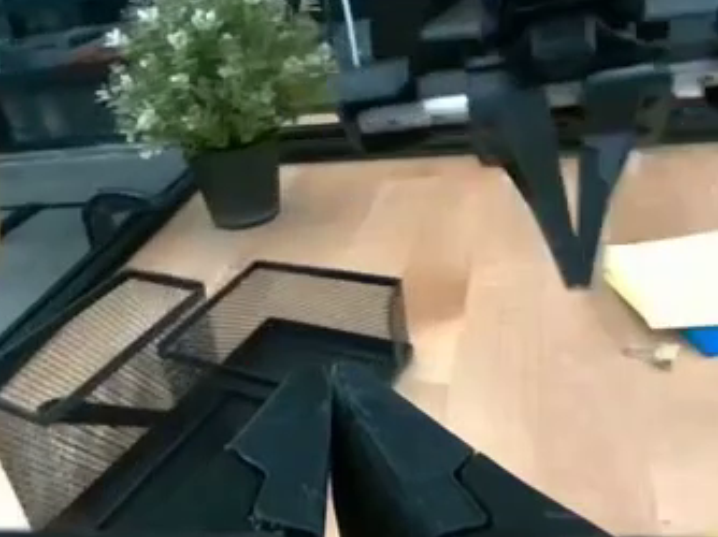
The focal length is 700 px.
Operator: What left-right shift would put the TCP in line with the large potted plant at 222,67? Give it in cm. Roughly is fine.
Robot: Something like 4 cm left.
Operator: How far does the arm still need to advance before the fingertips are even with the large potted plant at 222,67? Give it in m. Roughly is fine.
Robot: Around 0.43 m forward.
